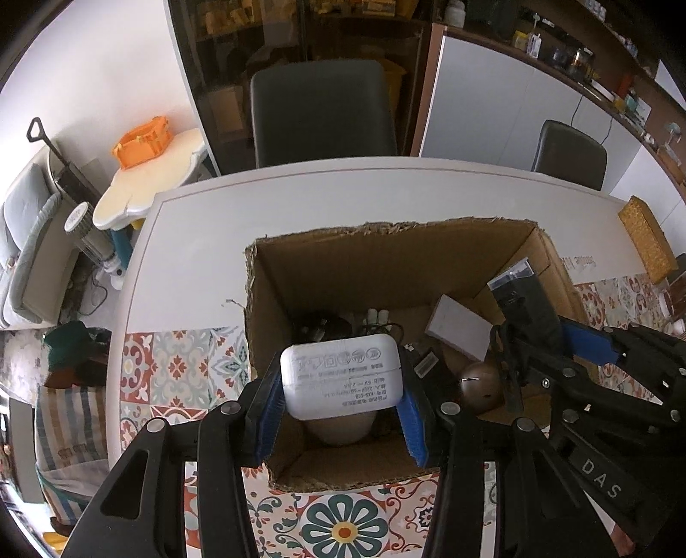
How far does the camera sit from the spot at pixel 437,319 (cm)? Answer in JSON.
Answer:
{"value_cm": 26.1}
Distance between the spot at pixel 175,453 and the spot at pixel 241,305 please
(in cm) Answer in JSON.
Answer:
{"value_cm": 26.1}
Of the spot at pixel 395,503 and the spot at pixel 242,101, which sits deeper in the scene? Answer in JSON.
Answer:
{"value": "spot at pixel 242,101"}
Could you estimate how far the spot at pixel 175,453 is from the camera (cm)? Answer in JSON.
Answer:
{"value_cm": 6.0}
how far away is the spot at pixel 429,137 from the camera in this shot
(in cm) Answer in JSON.
Answer:
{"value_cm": 82.7}
